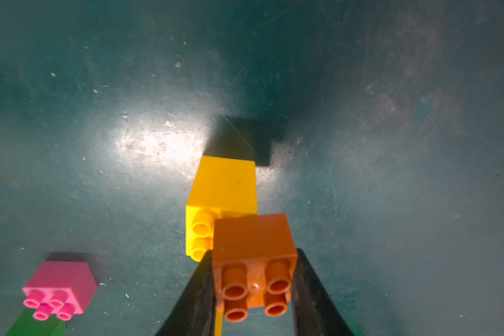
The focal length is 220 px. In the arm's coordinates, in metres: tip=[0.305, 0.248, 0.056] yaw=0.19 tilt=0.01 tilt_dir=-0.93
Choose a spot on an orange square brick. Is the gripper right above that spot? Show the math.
Orange square brick: pixel (255, 256)
Where the gripper would land: (247, 264)
Gap right in the picture: about 0.003 m
Gap up in the picture: about 0.025 m
Picture right, in the arm's axes = (cos(yaw), sin(yaw)) = (cos(0.19), sin(0.19)) = (0.982, 0.189)
Picture up, in the arm's axes = (-sin(yaw), cos(yaw)) = (-0.189, 0.982)
Move = gap right * picture right + gap up * picture up = 0.003 * (0.982, 0.189) + 0.025 * (-0.189, 0.982) = (-0.002, 0.025) m
Goal = tip + move = (0.305, 0.248) + (-0.002, 0.025) = (0.303, 0.273) m
Distance to move = sqrt((-0.002)^2 + 0.025^2) = 0.025 m
Lined up (within 0.02 m)? 0.025 >= 0.02, so no
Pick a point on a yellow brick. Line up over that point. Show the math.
Yellow brick: pixel (223, 194)
Where the gripper would land: (247, 264)
Gap right in the picture: about -0.011 m
Gap up in the picture: about 0.022 m
Picture right, in the arm's axes = (cos(yaw), sin(yaw)) = (cos(0.19), sin(0.19)) = (0.982, 0.189)
Picture up, in the arm's axes = (-sin(yaw), cos(yaw)) = (-0.189, 0.982)
Move = gap right * picture right + gap up * picture up = -0.011 * (0.982, 0.189) + 0.022 * (-0.189, 0.982) = (-0.015, 0.020) m
Goal = tip + move = (0.305, 0.248) + (-0.015, 0.020) = (0.290, 0.268) m
Distance to move = sqrt((-0.015)^2 + 0.020^2) = 0.025 m
Lined up before moving (within 0.02 m)? 0.025 >= 0.02, so no
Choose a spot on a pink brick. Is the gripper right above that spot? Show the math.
Pink brick: pixel (59, 290)
Where the gripper would land: (247, 264)
Gap right in the picture: about -0.131 m
Gap up in the picture: about -0.066 m
Picture right, in the arm's axes = (cos(yaw), sin(yaw)) = (cos(0.19), sin(0.19)) = (0.982, 0.189)
Picture up, in the arm's axes = (-sin(yaw), cos(yaw)) = (-0.189, 0.982)
Move = gap right * picture right + gap up * picture up = -0.131 * (0.982, 0.189) + (-0.066) * (-0.189, 0.982) = (-0.116, -0.090) m
Goal = tip + move = (0.305, 0.248) + (-0.116, -0.090) = (0.189, 0.158) m
Distance to move = sqrt((-0.116)^2 + (-0.090)^2) = 0.147 m
Lined up (within 0.02 m)? 0.147 >= 0.02, so no
